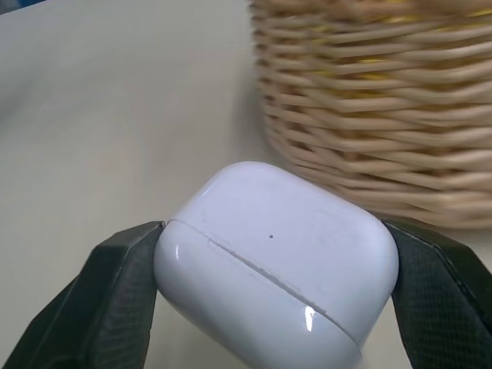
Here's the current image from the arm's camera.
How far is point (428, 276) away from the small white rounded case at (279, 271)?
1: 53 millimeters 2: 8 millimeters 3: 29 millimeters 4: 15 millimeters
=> 3
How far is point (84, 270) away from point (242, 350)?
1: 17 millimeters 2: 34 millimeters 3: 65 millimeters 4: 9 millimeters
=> 2
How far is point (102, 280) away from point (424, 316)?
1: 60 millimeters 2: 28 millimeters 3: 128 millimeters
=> 1
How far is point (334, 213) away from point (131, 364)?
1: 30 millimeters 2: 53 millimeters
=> 2
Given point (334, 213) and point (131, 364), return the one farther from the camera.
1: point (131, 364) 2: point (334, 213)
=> 2
